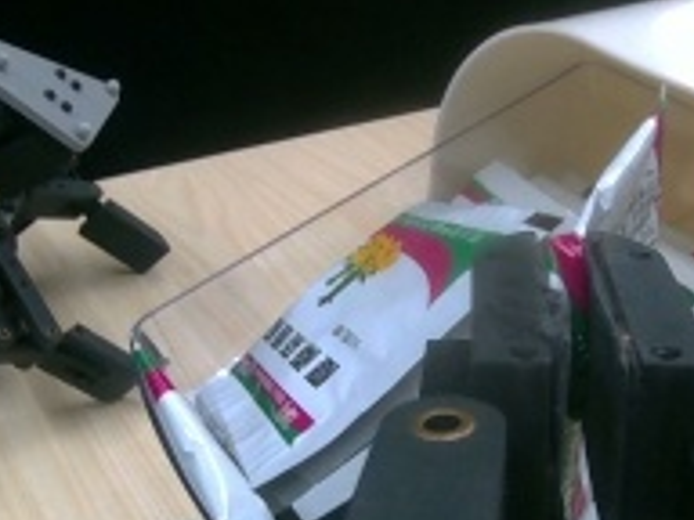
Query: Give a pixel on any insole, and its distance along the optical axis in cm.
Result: I don't see the insole anywhere in the frame.
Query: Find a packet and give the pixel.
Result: [345, 312]
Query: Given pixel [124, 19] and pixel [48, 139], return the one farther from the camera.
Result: pixel [124, 19]
